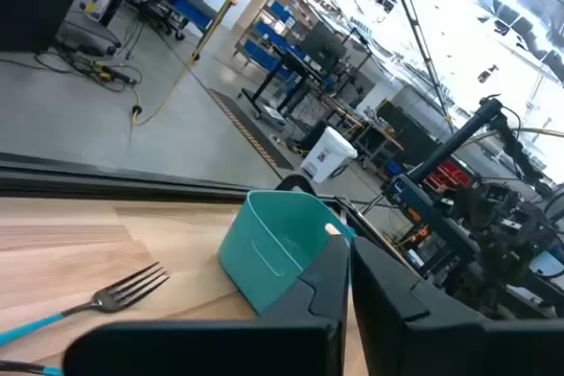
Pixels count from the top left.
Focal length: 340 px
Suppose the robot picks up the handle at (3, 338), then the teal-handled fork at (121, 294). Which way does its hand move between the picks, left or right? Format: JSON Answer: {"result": "right"}
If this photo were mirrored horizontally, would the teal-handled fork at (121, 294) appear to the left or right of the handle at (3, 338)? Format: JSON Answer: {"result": "left"}
